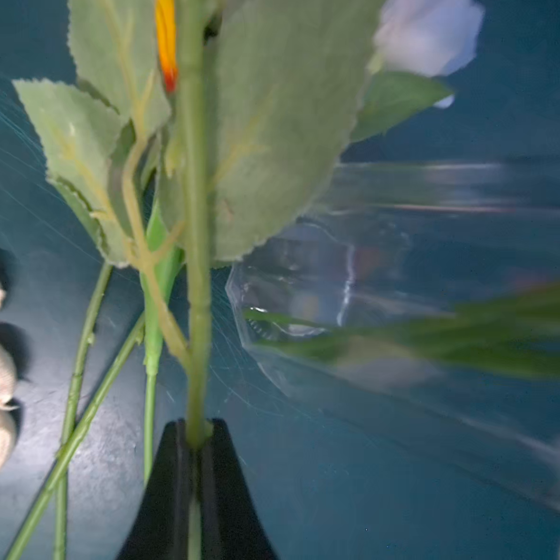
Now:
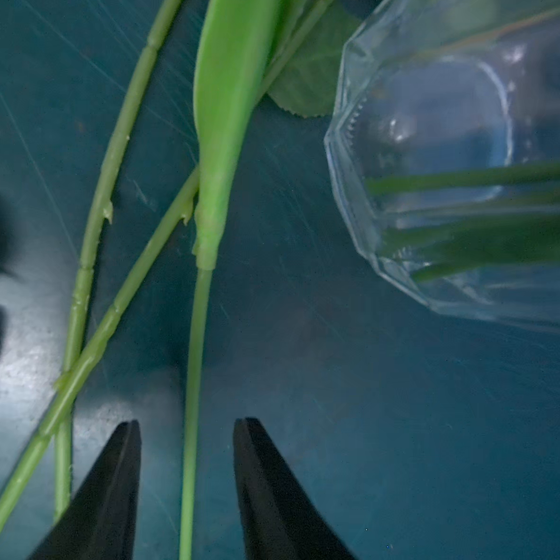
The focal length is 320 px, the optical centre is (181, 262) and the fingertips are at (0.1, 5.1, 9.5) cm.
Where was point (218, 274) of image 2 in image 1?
[161, 376]
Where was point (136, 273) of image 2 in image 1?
[109, 377]
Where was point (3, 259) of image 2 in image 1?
[23, 371]
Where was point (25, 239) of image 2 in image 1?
[38, 357]
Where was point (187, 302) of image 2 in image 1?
[142, 396]
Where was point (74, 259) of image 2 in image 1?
[70, 370]
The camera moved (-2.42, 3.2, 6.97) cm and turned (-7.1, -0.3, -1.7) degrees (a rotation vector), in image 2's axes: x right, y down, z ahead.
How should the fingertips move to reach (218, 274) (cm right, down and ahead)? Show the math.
In image 1: (161, 376)
Lens distortion: small, but non-square pixels can throw off triangulation
Estimated depth: about 12.3 cm
Right of the camera = (x - centre x) * depth / focal length = (218 - 181) * 12.3 / 320 = 1.4 cm
Down from the camera = (y - centre y) * depth / focal length = (274 - 262) * 12.3 / 320 = 0.5 cm
From the fingertips = (right, down, depth) - fingertips = (1.4, 0.5, 12.3) - (0.1, 5.1, 9.5) = (1.3, -4.6, 2.8) cm
Between the fingers? no
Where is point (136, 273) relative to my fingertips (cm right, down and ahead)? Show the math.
In image 1: (109, 377)
Lens distortion: small, but non-square pixels can throw off triangulation
Estimated depth: about 11.4 cm
Right of the camera = (x - centre x) * depth / focal length = (136 - 181) * 11.4 / 320 = -1.6 cm
Down from the camera = (y - centre y) * depth / focal length = (273 - 262) * 11.4 / 320 = 0.4 cm
From the fingertips = (right, down, depth) - fingertips = (-1.6, 0.4, 11.4) - (0.1, 5.1, 9.5) = (-1.7, -4.7, 1.9) cm
Between the fingers? no
